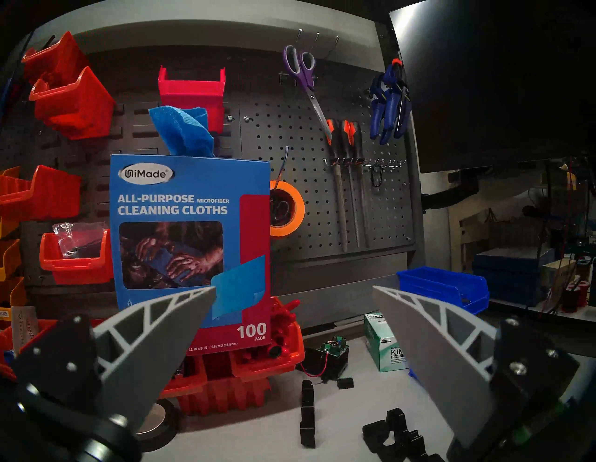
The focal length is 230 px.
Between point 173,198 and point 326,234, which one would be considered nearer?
point 173,198

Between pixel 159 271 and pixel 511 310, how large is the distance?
0.889 meters

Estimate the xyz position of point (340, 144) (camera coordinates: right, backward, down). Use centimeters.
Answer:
(10.9, -52.3, -19.8)

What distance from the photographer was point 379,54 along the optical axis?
67.0cm

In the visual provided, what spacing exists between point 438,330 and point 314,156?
505mm

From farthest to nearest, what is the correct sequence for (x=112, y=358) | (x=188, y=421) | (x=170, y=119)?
1. (x=188, y=421)
2. (x=170, y=119)
3. (x=112, y=358)

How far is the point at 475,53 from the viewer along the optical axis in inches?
12.21

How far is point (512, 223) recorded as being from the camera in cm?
77.3

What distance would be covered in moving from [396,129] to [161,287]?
52.7 centimetres

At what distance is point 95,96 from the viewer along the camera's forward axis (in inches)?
12.00

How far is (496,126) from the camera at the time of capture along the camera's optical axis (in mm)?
317

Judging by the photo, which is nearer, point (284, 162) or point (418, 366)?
point (418, 366)

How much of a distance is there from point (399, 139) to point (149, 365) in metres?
0.713

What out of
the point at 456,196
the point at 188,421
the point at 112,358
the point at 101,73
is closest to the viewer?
the point at 112,358

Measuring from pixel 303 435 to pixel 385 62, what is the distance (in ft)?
3.081

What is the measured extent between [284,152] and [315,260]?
0.850ft

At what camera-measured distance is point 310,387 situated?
1.159ft

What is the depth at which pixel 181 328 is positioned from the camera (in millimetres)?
81

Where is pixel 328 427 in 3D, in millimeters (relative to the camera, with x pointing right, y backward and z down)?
(52, -296, 295)

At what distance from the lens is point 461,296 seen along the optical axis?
479 millimetres

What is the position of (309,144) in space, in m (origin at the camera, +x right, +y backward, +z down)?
(0.037, -0.524, -0.198)

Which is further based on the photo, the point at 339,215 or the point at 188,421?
the point at 339,215

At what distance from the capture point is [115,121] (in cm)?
39.3
